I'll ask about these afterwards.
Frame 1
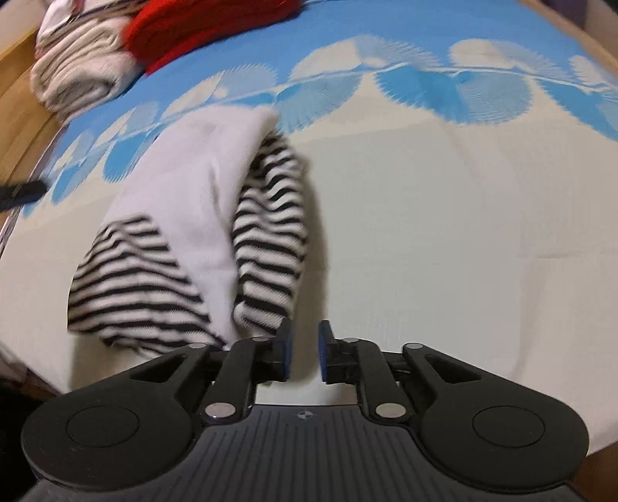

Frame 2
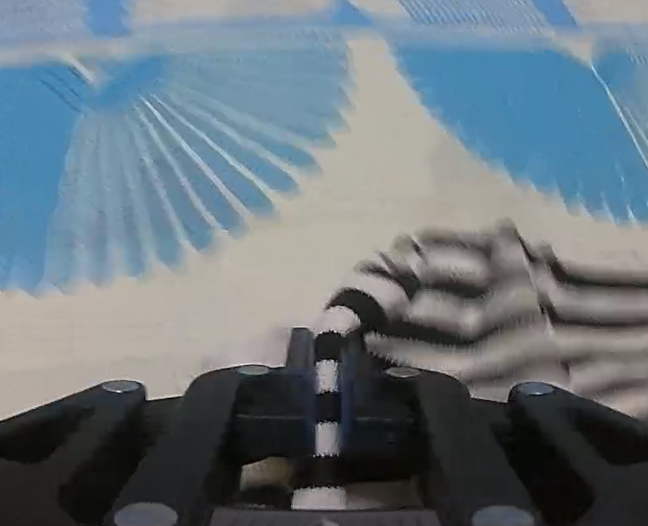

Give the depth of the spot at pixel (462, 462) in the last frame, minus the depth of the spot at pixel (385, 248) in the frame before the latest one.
-185 mm.
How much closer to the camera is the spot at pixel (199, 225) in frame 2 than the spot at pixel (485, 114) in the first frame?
45 mm.
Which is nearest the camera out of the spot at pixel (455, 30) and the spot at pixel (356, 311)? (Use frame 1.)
The spot at pixel (356, 311).
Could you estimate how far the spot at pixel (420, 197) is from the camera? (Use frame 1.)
274 mm.
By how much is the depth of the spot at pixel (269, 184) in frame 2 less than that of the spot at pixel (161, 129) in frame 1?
242 mm.
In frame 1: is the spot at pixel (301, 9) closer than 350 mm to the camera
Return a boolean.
False
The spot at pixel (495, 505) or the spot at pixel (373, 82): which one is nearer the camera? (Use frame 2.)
The spot at pixel (495, 505).
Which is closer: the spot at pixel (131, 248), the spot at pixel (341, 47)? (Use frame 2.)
The spot at pixel (131, 248).
